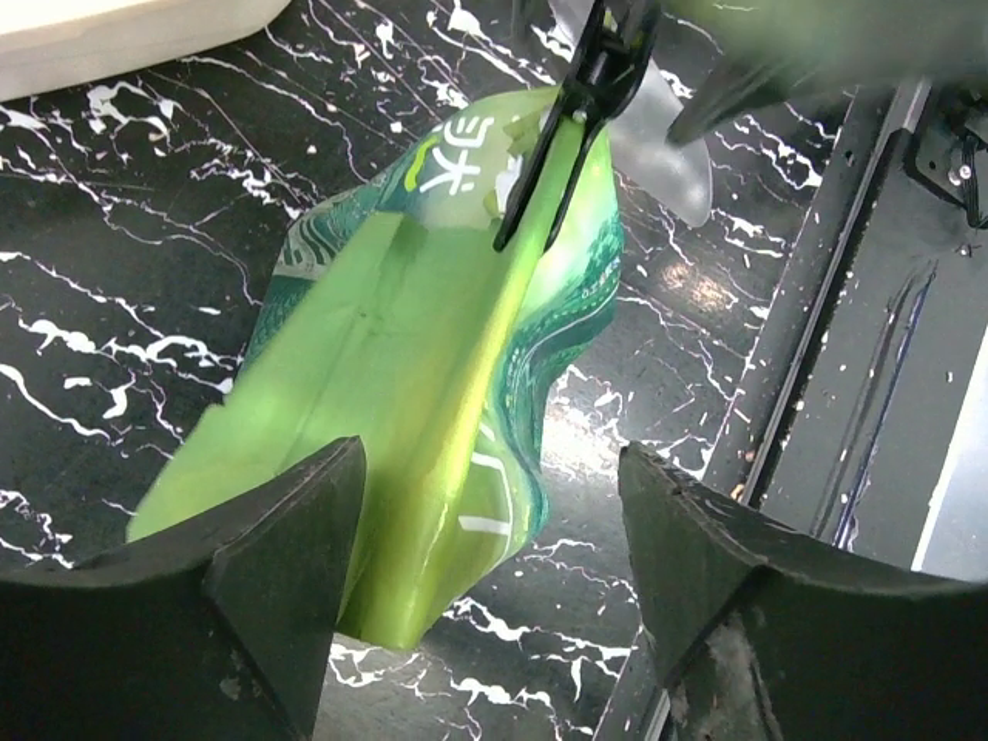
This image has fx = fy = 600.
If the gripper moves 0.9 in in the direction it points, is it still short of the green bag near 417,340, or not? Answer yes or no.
Yes.
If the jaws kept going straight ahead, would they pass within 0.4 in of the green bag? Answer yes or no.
No.
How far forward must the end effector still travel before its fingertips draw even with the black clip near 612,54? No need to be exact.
Around 4 in to go.
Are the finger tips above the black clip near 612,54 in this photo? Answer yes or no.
No.
